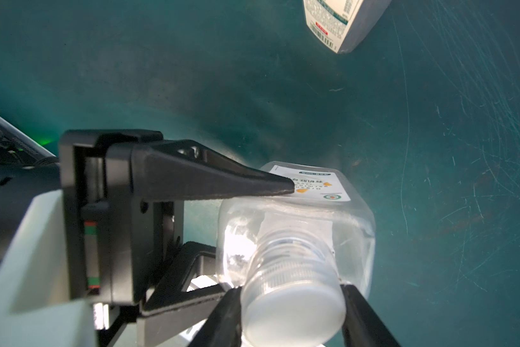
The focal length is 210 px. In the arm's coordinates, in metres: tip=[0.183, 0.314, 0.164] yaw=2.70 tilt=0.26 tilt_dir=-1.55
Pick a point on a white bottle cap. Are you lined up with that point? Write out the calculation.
White bottle cap: pixel (293, 304)
Where the gripper would land: (288, 300)
Offset right in the picture ≈ 0.004 m
Offset up in the picture ≈ 0.012 m
Picture right, in the arm's axes = (cos(yaw), sin(yaw)) = (cos(2.70), sin(2.70)) = (-0.904, 0.427)
Picture up, in the arm's axes = (-sin(yaw), cos(yaw)) = (-0.427, -0.904)
Move = offset right × picture right + offset up × picture up = 0.004 × (-0.904, 0.427) + 0.012 × (-0.427, -0.904) = (-0.009, -0.009) m
Target = tip + move = (0.183, 0.314) + (-0.009, -0.009) = (0.174, 0.305) m
Length of the move = √((-0.009)² + (-0.009)²) = 0.013 m
Lined up (within 0.02 m)? 0.013 < 0.02, so yes
